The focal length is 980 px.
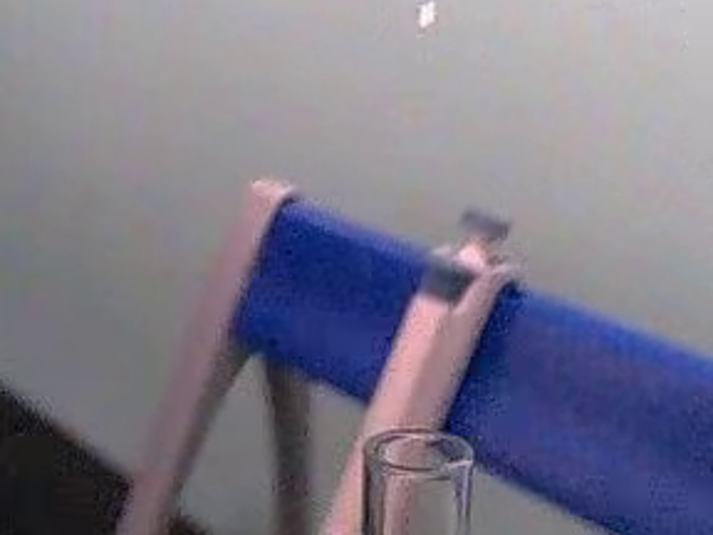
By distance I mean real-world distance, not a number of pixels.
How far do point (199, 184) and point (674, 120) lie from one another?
1.054 feet

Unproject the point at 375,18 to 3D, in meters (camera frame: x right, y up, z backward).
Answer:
(0.010, 0.136, -0.535)

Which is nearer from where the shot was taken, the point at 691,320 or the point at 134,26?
the point at 691,320

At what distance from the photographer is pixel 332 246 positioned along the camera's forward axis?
0.425 meters

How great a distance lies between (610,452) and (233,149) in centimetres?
35.4

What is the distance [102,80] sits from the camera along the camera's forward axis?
2.284 ft

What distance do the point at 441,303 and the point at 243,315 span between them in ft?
0.424

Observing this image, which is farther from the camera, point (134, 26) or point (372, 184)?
point (134, 26)

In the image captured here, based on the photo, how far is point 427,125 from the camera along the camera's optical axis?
0.519 metres

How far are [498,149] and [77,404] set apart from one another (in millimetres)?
424

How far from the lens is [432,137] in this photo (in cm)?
51.8

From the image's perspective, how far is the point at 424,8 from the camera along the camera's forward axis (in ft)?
1.684

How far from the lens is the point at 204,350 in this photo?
45.1 cm

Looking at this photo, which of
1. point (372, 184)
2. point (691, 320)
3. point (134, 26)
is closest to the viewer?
point (691, 320)

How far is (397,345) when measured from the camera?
1.175ft

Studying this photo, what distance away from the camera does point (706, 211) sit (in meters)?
0.426

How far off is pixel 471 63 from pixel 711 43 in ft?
0.407

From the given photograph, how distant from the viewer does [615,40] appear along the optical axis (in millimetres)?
446

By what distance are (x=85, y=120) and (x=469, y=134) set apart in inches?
13.15

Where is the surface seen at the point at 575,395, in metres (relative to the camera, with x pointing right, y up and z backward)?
(0.078, -0.046, -0.347)

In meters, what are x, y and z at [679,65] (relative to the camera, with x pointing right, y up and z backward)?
(0.142, 0.089, -0.428)

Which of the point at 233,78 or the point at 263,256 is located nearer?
the point at 263,256

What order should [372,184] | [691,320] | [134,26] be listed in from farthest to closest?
[134,26], [372,184], [691,320]
